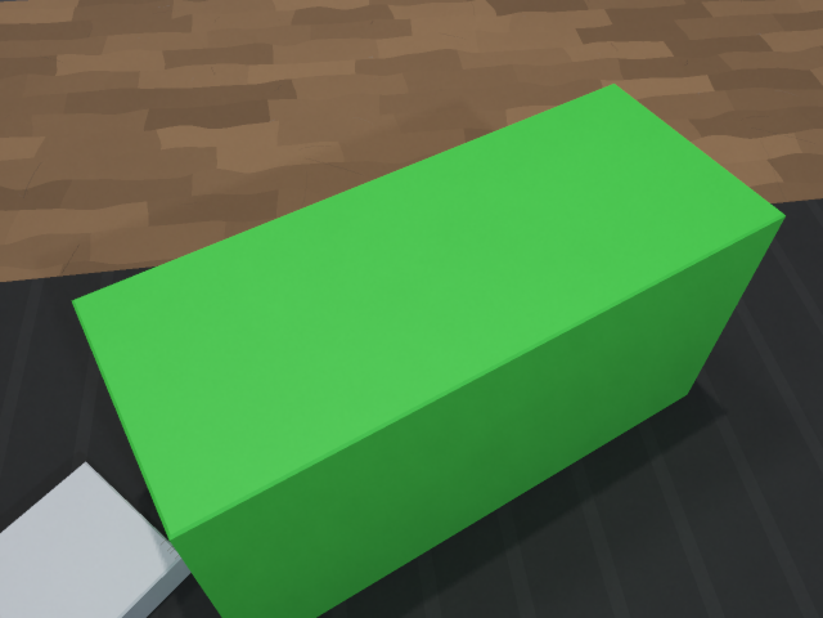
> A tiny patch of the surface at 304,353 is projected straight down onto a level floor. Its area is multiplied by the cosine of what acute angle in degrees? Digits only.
0
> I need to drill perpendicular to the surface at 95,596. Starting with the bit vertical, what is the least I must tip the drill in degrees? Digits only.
0
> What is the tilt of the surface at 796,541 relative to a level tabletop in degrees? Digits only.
0
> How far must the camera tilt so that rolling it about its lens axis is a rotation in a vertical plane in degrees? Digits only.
52
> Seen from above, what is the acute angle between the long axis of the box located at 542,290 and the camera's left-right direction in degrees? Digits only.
31
